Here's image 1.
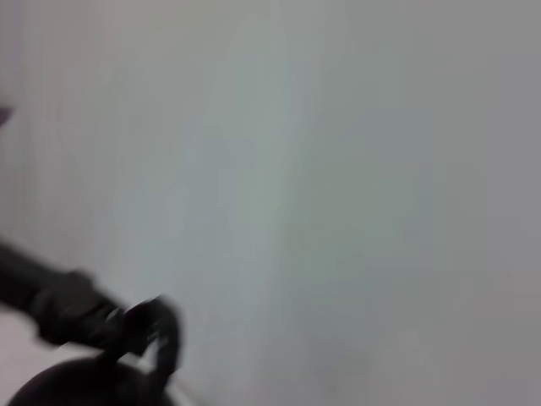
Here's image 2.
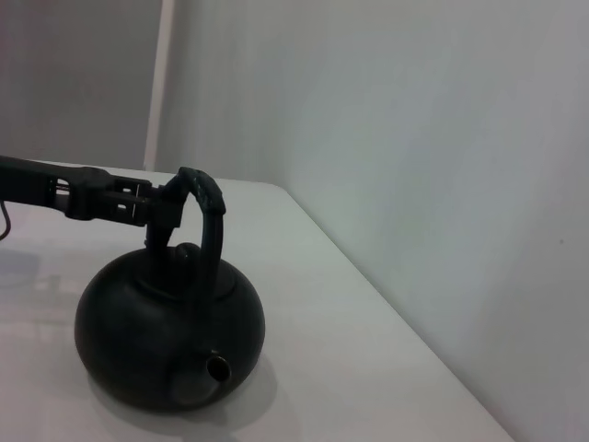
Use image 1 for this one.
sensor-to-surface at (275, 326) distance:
50 centimeters.
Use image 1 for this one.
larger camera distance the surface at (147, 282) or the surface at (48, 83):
The surface at (48, 83).
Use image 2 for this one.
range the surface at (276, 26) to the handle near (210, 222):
61 centimeters.
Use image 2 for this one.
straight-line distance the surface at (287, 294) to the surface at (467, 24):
30 centimeters.
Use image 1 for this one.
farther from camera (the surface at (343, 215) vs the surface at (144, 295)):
The surface at (144, 295).
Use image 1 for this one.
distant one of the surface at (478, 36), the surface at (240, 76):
The surface at (240, 76).
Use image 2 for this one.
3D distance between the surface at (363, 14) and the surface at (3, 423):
52 centimeters.
